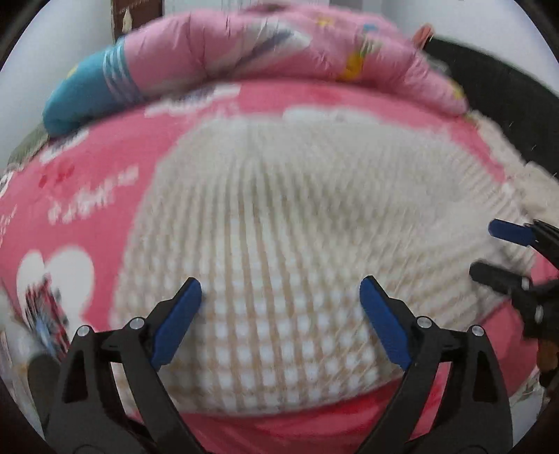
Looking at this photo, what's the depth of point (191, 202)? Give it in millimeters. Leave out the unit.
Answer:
172
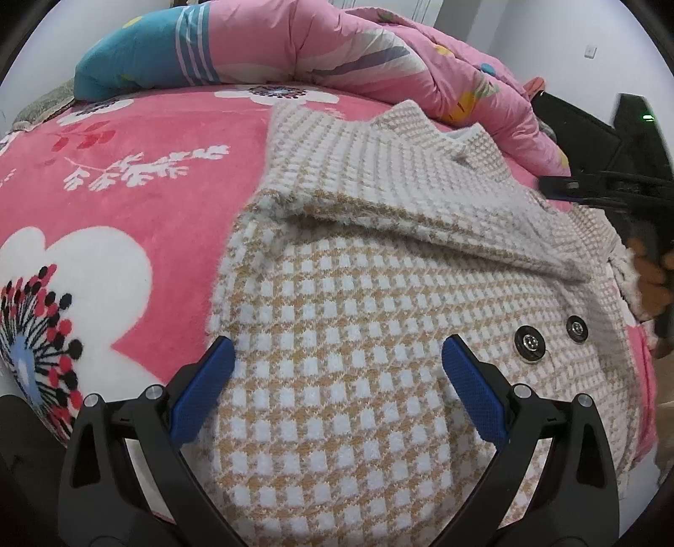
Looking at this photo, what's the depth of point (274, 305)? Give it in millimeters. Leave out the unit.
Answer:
120
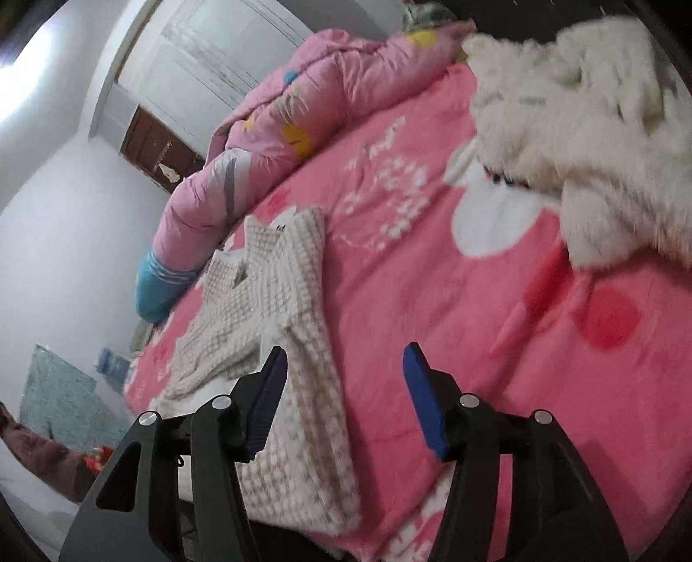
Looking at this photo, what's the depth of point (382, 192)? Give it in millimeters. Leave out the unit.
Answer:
331
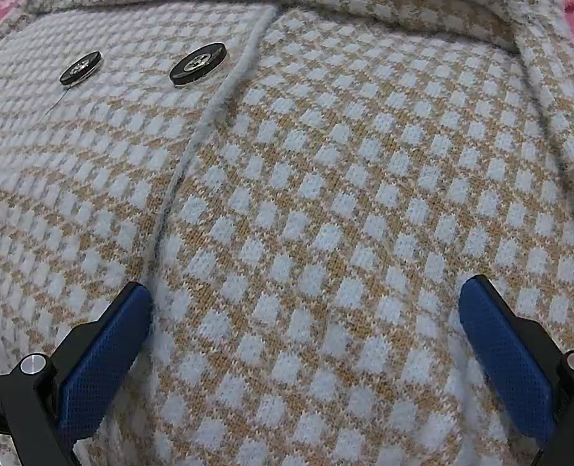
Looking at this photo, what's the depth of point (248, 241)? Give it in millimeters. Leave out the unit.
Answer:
124
